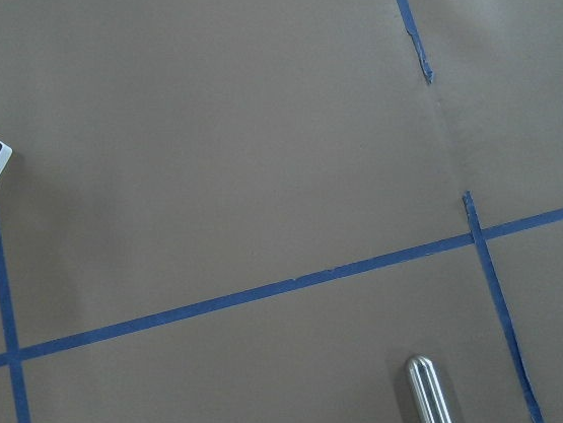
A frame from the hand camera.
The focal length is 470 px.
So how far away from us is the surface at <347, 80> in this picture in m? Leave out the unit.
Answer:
0.439
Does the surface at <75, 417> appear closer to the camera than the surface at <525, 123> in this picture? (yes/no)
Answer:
yes
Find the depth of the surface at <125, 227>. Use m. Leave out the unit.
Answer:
0.402
